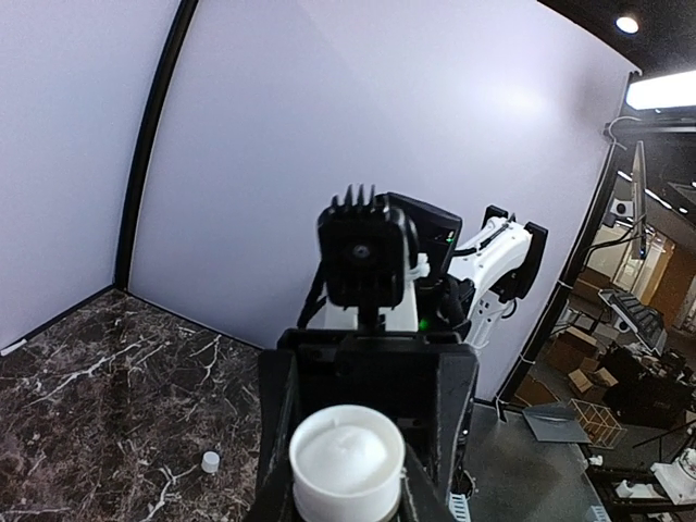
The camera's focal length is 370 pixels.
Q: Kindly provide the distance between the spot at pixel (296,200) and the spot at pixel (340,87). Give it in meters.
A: ~0.253 m
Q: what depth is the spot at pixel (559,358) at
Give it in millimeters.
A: ~3184 mm
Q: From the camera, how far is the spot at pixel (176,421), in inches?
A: ~20.2 in
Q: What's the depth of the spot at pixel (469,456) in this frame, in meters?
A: ~0.645 m
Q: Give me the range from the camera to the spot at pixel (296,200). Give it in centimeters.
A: ~77.1 cm
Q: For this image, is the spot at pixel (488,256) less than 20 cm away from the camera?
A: No
